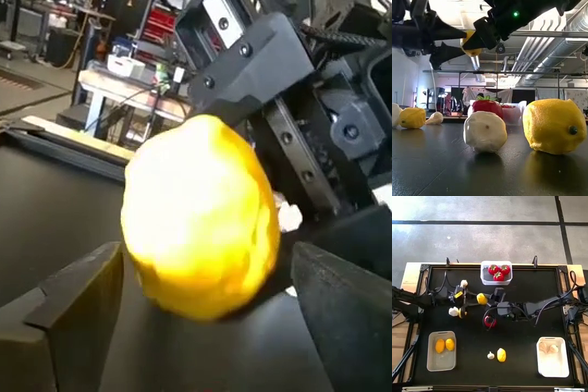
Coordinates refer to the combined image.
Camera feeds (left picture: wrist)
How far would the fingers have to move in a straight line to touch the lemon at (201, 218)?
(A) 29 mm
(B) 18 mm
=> B
